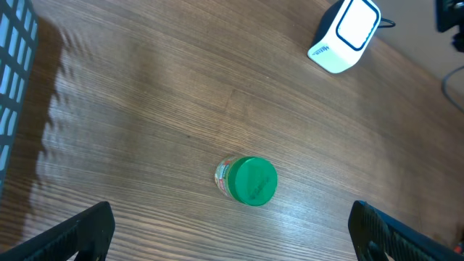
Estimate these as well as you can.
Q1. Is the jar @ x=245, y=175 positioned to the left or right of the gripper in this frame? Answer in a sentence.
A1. With the gripper as reference, the jar @ x=245, y=175 sits to the right.

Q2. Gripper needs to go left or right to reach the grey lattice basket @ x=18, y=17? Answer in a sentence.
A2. To grasp the grey lattice basket @ x=18, y=17, the jaws have to slide left.

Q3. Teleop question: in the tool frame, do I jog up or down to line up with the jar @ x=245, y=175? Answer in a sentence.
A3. In the tool frame, the vertical direction toward the jar @ x=245, y=175 is down.

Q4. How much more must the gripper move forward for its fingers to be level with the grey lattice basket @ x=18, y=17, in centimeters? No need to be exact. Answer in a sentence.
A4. To be level with the grey lattice basket @ x=18, y=17, the gripper must still advance 17 centimeters.

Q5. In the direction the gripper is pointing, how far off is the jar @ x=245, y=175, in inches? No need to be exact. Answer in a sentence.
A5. To be level with the jar @ x=245, y=175, the gripper must still advance 7 inches.

